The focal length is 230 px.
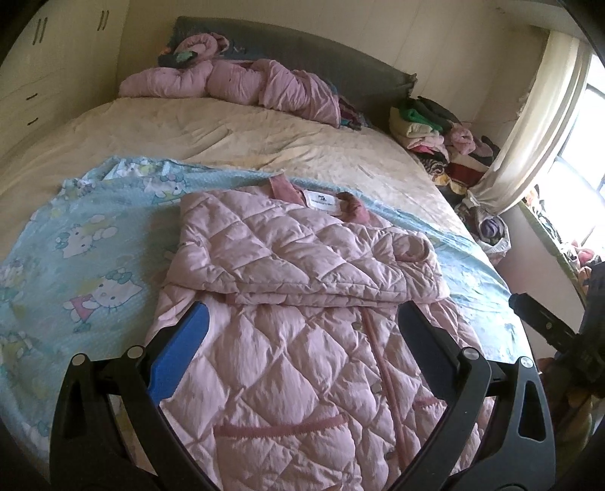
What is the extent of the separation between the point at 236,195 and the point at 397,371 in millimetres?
359

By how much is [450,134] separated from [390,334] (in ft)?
5.868

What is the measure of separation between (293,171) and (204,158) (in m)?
0.255

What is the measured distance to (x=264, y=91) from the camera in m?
1.067

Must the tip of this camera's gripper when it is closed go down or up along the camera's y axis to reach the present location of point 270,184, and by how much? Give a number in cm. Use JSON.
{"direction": "up", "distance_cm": 15.4}

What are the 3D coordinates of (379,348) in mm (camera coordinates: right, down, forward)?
(109, 150, 291)

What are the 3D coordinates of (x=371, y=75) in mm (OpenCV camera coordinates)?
(589, -1404, 1540)

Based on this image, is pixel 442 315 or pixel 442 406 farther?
pixel 442 315

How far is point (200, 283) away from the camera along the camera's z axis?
25.9 cm

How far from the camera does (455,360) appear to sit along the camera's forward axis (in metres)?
0.061

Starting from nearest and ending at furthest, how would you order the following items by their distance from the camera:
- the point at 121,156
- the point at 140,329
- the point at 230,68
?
the point at 140,329
the point at 121,156
the point at 230,68

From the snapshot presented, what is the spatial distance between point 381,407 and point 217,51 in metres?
1.728

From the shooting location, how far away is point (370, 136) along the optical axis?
1.393 metres

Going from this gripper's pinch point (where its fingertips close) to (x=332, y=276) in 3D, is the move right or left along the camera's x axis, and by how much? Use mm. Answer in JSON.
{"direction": "right", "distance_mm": 38}

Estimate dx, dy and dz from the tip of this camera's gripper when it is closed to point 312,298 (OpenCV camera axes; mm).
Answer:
(15, 41, 173)

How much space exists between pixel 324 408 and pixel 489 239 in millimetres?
1749

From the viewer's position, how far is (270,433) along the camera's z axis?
17.1 cm

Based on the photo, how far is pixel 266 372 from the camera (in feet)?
0.725

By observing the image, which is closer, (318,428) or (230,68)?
(318,428)

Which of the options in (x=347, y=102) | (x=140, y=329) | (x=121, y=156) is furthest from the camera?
(x=347, y=102)

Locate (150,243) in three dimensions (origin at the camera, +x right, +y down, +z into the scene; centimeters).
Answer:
(-24.7, 0.2, 32.3)

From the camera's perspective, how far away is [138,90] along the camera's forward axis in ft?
2.789

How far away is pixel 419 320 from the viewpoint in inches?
3.47

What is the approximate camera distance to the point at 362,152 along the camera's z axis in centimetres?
104.4

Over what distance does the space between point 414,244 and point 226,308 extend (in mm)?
342

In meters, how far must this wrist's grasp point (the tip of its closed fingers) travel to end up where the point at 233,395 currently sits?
0.153

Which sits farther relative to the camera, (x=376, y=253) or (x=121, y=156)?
(x=121, y=156)
